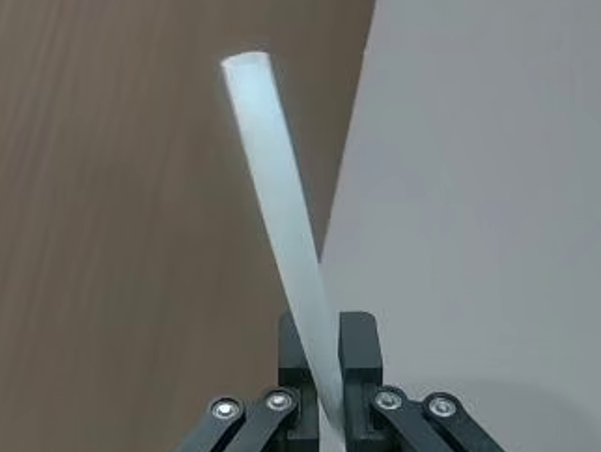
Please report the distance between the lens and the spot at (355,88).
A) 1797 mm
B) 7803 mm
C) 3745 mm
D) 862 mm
D

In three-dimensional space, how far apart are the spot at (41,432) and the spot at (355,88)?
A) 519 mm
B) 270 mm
A

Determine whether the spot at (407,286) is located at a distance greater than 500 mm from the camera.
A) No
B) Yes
B

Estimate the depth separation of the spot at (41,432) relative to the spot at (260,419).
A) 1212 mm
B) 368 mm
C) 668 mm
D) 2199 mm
B

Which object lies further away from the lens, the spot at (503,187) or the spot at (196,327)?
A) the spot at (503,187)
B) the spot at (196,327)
A

